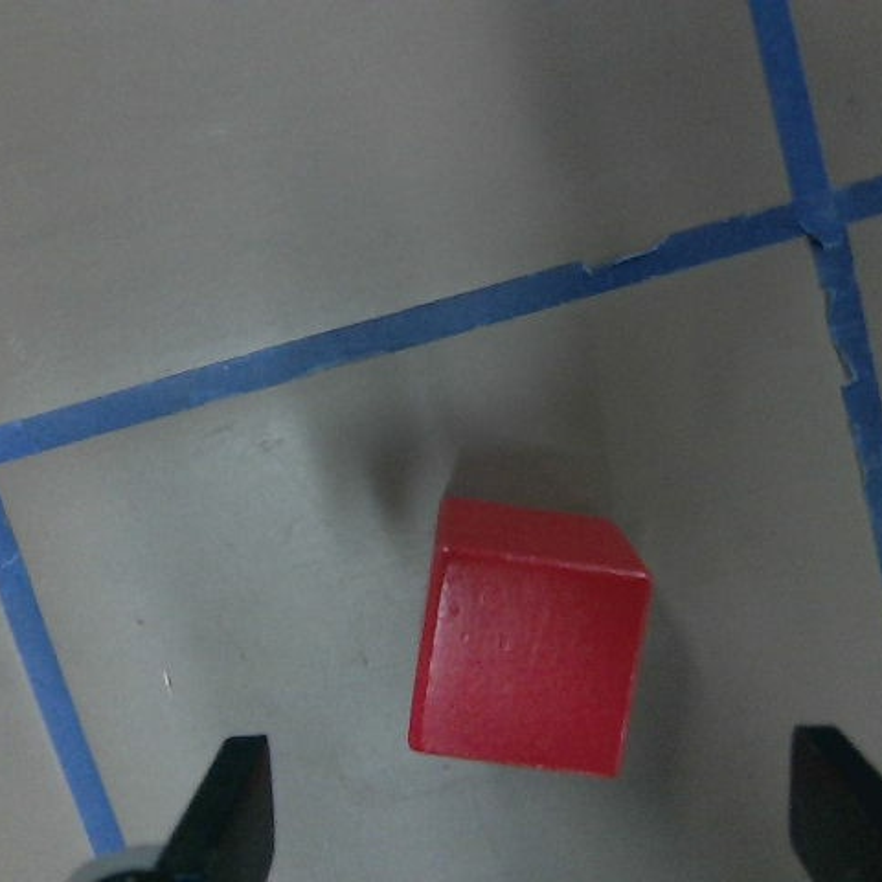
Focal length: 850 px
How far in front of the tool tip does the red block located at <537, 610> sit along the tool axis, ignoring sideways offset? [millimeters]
Around 28 mm forward.
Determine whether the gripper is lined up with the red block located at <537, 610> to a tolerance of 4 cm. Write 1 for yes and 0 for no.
1
